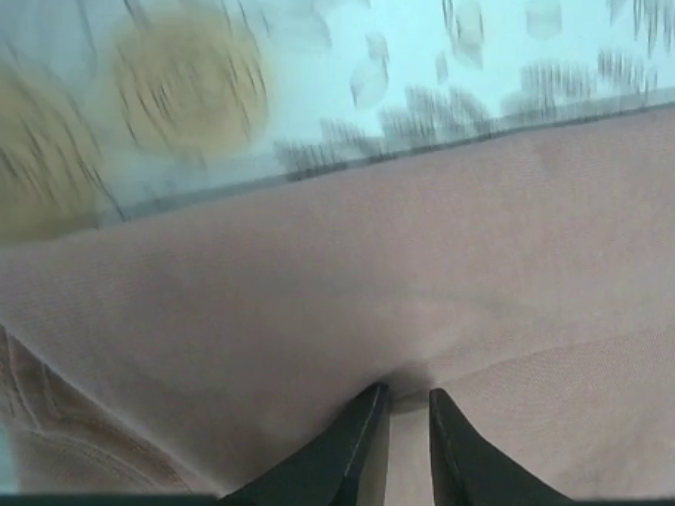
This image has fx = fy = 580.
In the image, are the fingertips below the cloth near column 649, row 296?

yes

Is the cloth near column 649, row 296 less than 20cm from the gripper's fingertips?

yes

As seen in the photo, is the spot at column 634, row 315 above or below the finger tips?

above

